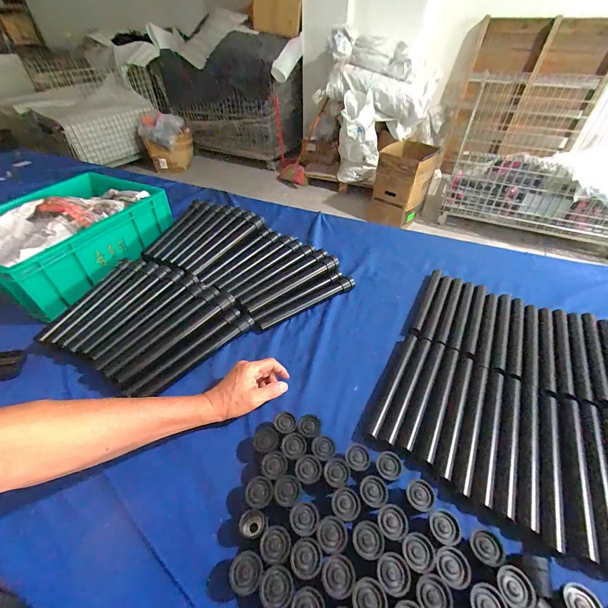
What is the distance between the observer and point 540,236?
1.85 meters

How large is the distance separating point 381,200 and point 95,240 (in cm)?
185.9

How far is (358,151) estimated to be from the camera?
7.337 feet

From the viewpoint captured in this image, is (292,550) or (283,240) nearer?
(292,550)

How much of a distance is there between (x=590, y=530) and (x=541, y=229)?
1.98 m

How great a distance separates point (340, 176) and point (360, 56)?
0.80m

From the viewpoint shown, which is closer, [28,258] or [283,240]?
[28,258]

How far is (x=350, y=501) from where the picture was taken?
0.37 m

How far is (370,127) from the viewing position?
2102mm

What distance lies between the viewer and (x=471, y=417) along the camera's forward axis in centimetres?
45.5

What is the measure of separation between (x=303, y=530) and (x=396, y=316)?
416mm

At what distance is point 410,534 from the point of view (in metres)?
0.34

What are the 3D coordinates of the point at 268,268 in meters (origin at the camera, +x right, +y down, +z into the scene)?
(-0.083, -0.082, 0.686)

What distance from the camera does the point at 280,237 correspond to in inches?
29.93

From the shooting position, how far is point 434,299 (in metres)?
0.65

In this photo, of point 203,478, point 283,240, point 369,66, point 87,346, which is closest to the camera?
point 203,478

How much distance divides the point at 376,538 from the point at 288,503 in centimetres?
10.8

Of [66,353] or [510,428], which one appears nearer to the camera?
[510,428]

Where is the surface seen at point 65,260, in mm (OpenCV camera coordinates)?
(-486, -89, 601)

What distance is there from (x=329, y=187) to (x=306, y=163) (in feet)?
1.03

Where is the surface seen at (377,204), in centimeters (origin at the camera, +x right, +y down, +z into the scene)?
(53.5, -72.3, 214.5)

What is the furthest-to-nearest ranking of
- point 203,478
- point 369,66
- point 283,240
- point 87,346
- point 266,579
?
1. point 369,66
2. point 283,240
3. point 87,346
4. point 203,478
5. point 266,579

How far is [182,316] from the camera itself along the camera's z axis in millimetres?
579
